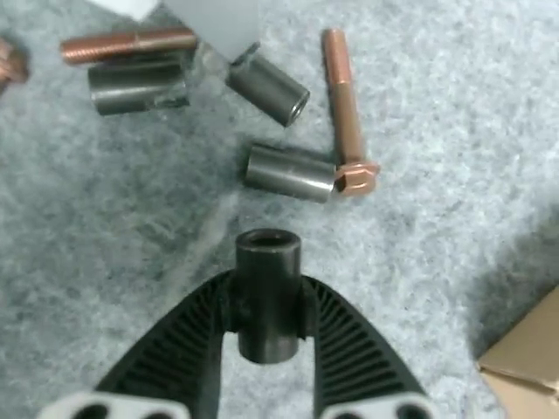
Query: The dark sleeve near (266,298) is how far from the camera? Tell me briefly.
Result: The dark sleeve near (266,298) appears at a camera distance of 4.2 in.
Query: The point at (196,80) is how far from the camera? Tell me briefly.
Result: The point at (196,80) appears at a camera distance of 6.4 in.
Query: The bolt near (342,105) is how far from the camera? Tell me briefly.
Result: The bolt near (342,105) appears at a camera distance of 6.6 in.
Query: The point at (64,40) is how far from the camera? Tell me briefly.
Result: The point at (64,40) appears at a camera distance of 6.1 in.
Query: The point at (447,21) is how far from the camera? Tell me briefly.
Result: The point at (447,21) appears at a camera distance of 7.8 in.
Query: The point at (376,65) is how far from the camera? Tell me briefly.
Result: The point at (376,65) appears at a camera distance of 7.2 in.
